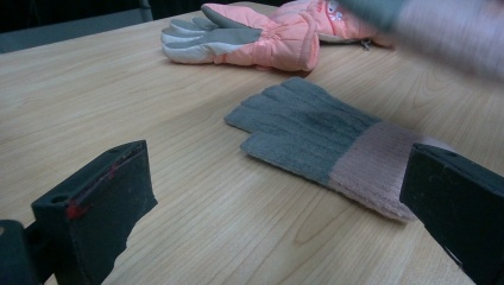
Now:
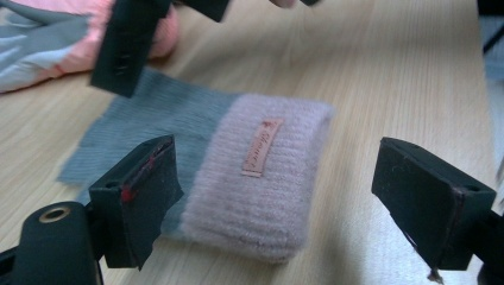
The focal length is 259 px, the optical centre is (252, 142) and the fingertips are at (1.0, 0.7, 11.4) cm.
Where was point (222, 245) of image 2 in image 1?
[358, 200]
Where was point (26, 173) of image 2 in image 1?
[190, 113]
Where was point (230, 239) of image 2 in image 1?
[361, 198]
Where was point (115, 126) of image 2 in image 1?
[270, 102]
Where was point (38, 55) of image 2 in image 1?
[217, 43]
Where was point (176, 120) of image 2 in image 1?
[322, 116]
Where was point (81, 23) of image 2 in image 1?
[254, 32]
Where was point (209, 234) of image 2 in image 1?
[347, 190]
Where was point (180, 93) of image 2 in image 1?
[324, 100]
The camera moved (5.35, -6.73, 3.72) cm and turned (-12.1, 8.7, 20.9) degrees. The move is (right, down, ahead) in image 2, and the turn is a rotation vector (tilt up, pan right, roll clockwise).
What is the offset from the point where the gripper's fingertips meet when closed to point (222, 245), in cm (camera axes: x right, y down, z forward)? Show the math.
In image 1: (358, 200)
Lens distortion: small
Without the rotation = (358, 200) rotated by (12.1, -8.7, -20.9) degrees = (317, 112)
Shift in y = 112 - 245 = -133 px
Pixels from centre = 112 - 142 = -30 px
Depth = (focal length × move down - pixels from centre × move ahead) / shift = (259 × (-6.73) - (-30) × 3.72) / (-133) = (-1743.07 - (-111.6)) / (-133) = -1631.47 / (-133) = 12.3 cm
Right of the camera = (x - centre x) × depth / focal length = (222 - 252) × 12.3 / 259 = -1.4 cm
Down from the camera = (y - centre y) × depth / focal length = (245 - 142) × 12.3 / 259 = 4.9 cm
Offset = (right, down, depth) - fingertips = (-1.4, 4.9, 12.3) - (1.0, 0.7, 11.4) = (-2.4, 4.2, 0.9) cm
Between the fingers? no
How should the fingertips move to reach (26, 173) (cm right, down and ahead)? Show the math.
In image 1: (190, 113)
Lens distortion: small
Without the rotation = (190, 113) rotated by (12.1, -8.7, -20.9) degrees = (126, 88)
Shift in x = 126 - 26 = 100 px
Pixels from centre = 126 - 252 = -126 px
Depth = (focal length × move right - pixels from centre × move ahead) / shift = (259 × 5.35 - (-126) × 3.72) / 100 = (1385.65 - (-468.72)) / 100 = 1854.37 / 100 = 18.5 cm
Right of the camera ≈ -16.3 cm
Down from the camera ≈ 2.3 cm
Offset = (right, down, depth) - fingertips = (-16.3, 2.3, 18.5) - (1.0, 0.7, 11.4) = (-17.3, 1.6, 7.1) cm
Between the fingers? no
